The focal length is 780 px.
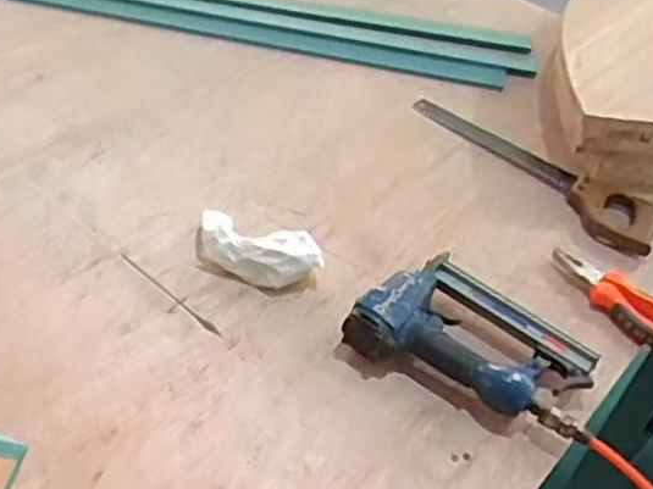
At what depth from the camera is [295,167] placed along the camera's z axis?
1.017 meters

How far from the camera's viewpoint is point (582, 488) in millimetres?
1331

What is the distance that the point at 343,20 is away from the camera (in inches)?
51.70

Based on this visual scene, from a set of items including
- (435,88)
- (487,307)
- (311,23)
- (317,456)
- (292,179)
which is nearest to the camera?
(317,456)

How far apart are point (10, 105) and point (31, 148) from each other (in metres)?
0.092

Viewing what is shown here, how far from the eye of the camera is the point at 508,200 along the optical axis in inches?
40.37

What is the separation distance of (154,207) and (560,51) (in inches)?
24.81

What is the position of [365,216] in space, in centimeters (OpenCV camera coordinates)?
(4.9, -3.5, 99.7)

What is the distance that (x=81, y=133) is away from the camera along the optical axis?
1.045 m

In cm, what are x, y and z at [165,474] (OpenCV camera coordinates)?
(-14.9, 21.4, 71.4)

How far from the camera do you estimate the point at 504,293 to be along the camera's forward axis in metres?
0.912

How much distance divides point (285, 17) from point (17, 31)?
17.20 inches

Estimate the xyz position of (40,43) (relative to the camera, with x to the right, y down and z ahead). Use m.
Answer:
(-0.425, -0.300, 1.136)

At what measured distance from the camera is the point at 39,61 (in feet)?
3.635

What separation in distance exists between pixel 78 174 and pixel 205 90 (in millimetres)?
243

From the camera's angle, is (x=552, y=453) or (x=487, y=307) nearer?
(x=552, y=453)

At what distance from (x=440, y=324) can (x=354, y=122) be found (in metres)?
0.358

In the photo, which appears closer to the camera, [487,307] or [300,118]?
[487,307]

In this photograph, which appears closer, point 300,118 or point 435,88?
point 300,118

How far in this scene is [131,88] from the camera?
110.0cm

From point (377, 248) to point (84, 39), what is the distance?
556mm

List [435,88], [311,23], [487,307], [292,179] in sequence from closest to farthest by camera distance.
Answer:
[487,307] → [292,179] → [435,88] → [311,23]

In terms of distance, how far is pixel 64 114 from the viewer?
105.4cm
